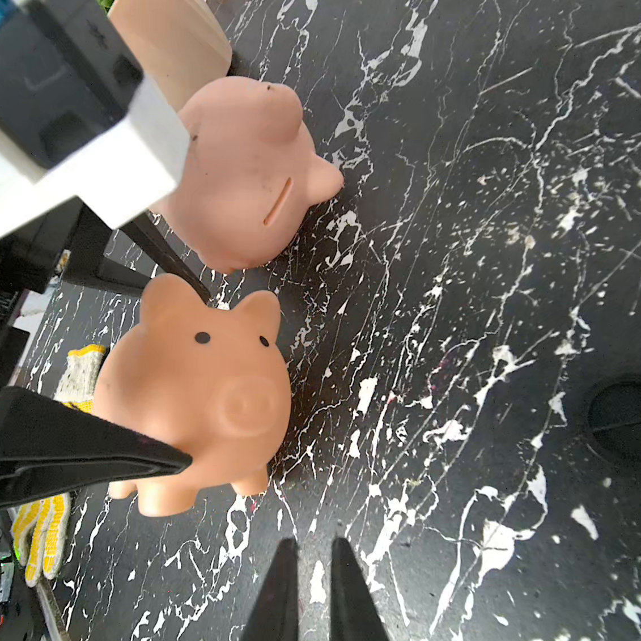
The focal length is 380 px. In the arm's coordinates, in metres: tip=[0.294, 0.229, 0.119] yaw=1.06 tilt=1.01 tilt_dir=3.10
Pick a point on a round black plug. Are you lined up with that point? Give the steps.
Round black plug: at (637, 419)
Going straight down, the gripper lands at: (317, 557)
Offset right in the picture ≈ 0.076 m
Offset up in the picture ≈ 0.042 m
Picture right, in the arm's axes = (cos(yaw), sin(yaw)) = (cos(1.06), sin(1.06)) = (0.489, 0.872)
Picture up, in the arm's axes = (-sin(yaw), cos(yaw)) = (-0.872, 0.489)
Move = offset right × picture right + offset up × picture up = 0.076 × (0.489, 0.872) + 0.042 × (-0.872, 0.489) = (0.001, 0.087) m
New position = tip + move = (0.294, 0.229) + (0.001, 0.087) = (0.295, 0.316) m
Length of the move = √(0.001² + 0.087²) = 0.087 m
Lined up (within 0.02 m)? 0.087 ≥ 0.02, so no
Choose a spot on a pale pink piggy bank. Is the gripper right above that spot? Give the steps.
Pale pink piggy bank: at (246, 172)
Going straight down, the gripper lands at: (317, 557)
Offset right in the picture ≈ -0.076 m
Offset up in the picture ≈ 0.184 m
Picture right, in the arm's axes = (cos(yaw), sin(yaw)) = (cos(1.06), sin(1.06)) = (0.489, 0.872)
Picture up, in the arm's axes = (-sin(yaw), cos(yaw)) = (-0.872, 0.489)
Move = offset right × picture right + offset up × picture up = -0.076 × (0.489, 0.872) + 0.184 × (-0.872, 0.489) = (-0.198, 0.024) m
New position = tip + move = (0.294, 0.229) + (-0.198, 0.024) = (0.096, 0.253) m
Length of the move = √((-0.198)² + 0.024²) = 0.199 m
Lined up (within 0.02 m)? 0.199 ≥ 0.02, so no
